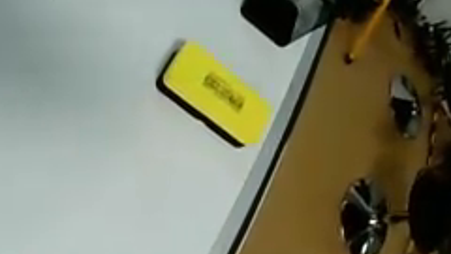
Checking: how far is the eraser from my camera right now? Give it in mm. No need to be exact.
363 millimeters
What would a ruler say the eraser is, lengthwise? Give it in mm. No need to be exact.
114 millimeters
